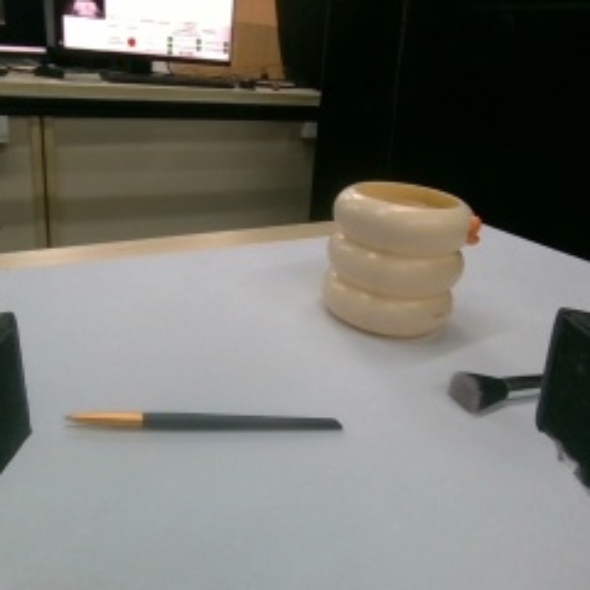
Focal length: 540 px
Input: Let's figure out how wide the cream ringed holder is. A rough figure will do.
Output: 10 cm
Input: which is nearer, the black-handled makeup brush or the cream ringed holder
Output: The black-handled makeup brush
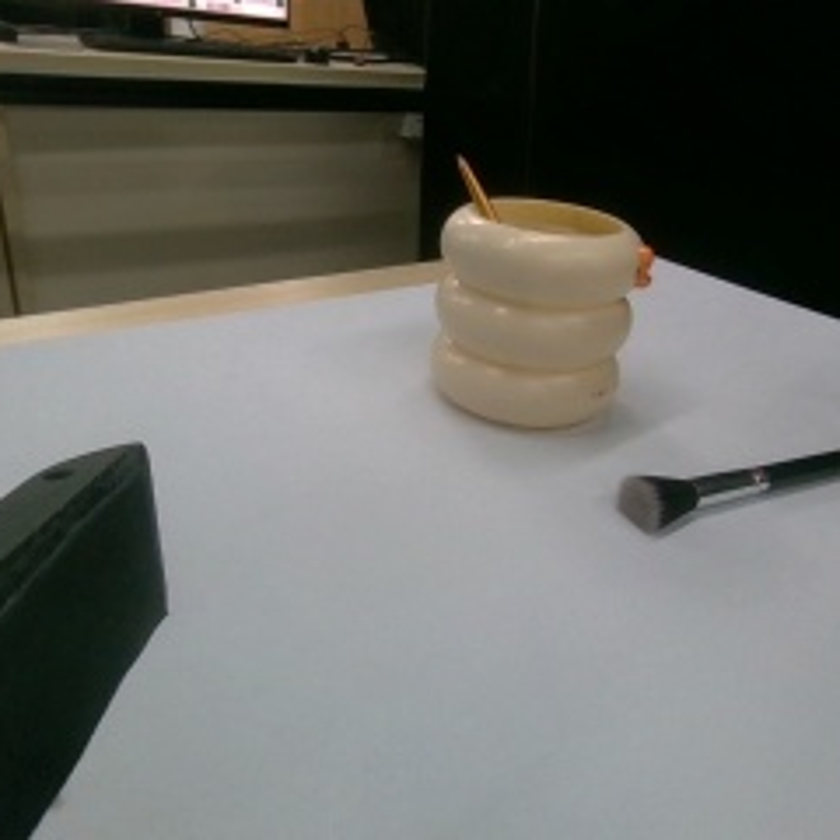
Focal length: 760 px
Input: Let's figure out how wide the holder is. A rough figure will do.
Output: 10 cm
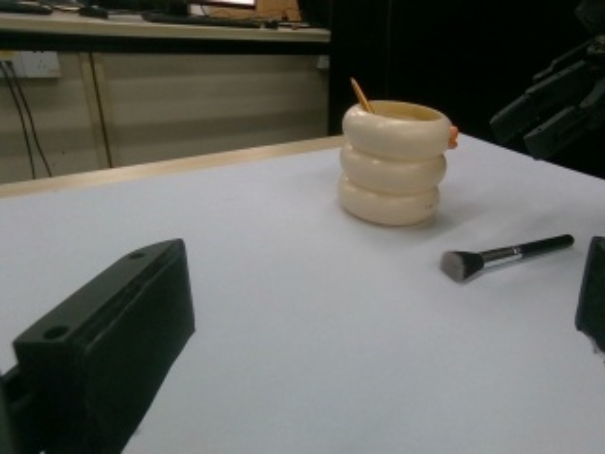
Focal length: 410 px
Input: Let's figure out how wide the cream cup is. A rough figure will do.
Output: 10 cm
